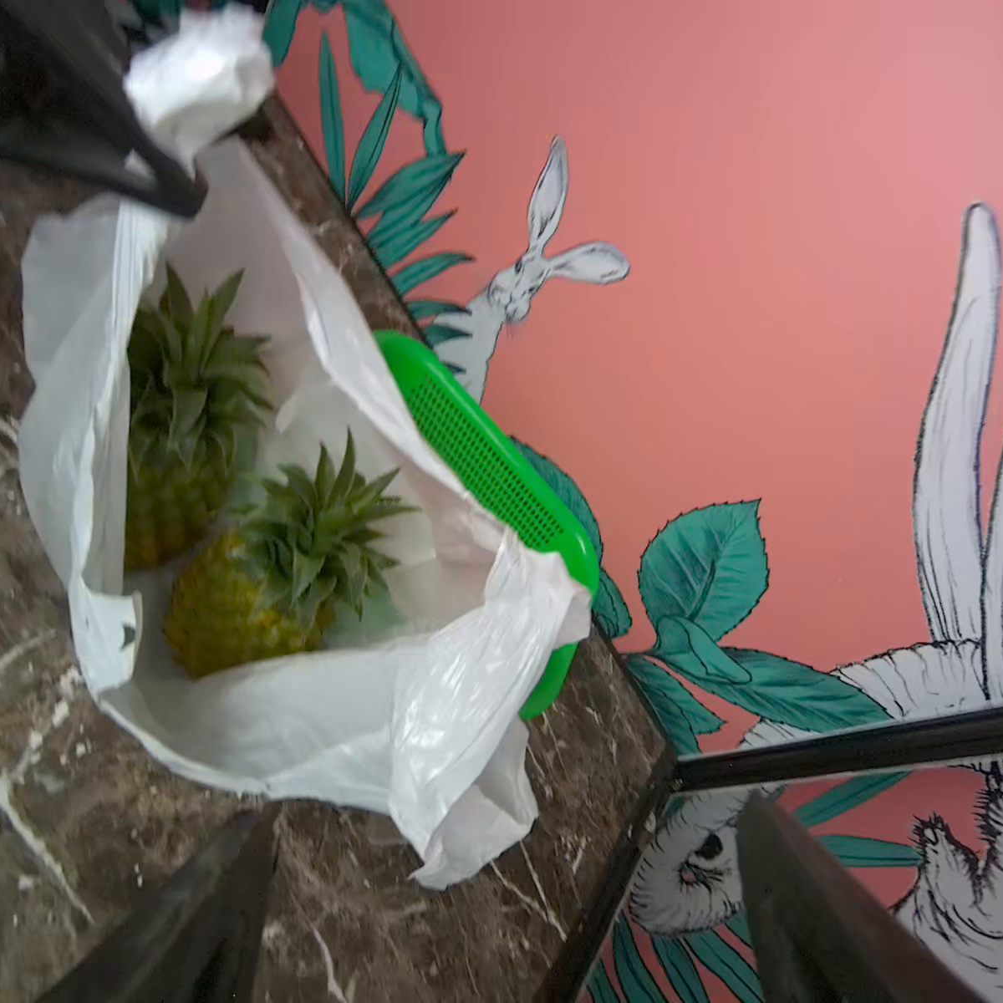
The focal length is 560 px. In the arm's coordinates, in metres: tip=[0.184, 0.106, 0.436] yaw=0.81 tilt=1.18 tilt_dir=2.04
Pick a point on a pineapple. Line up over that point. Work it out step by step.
Pineapple: at (263, 590)
Going straight down, the gripper lands at: (98, 893)
Error right in the picture ≈ 0.009 m
Error up in the picture ≈ 0.136 m
Picture right, in the arm's axes = (cos(yaw), sin(yaw)) = (cos(0.81), sin(0.81)) = (0.689, 0.724)
Picture up, in the arm's axes = (-sin(yaw), cos(yaw)) = (-0.724, 0.689)
Move = error right · picture right + error up · picture up = 0.009 · (0.689, 0.724) + 0.136 · (-0.724, 0.689) = (-0.092, 0.100) m
Target = tip + move = (0.184, 0.106) + (-0.092, 0.100) = (0.092, 0.206) m
Length of the move = √((-0.092)² + 0.100²) = 0.136 m
Lined up before the move (within 0.02 m)? 0.136 ≥ 0.02, so no
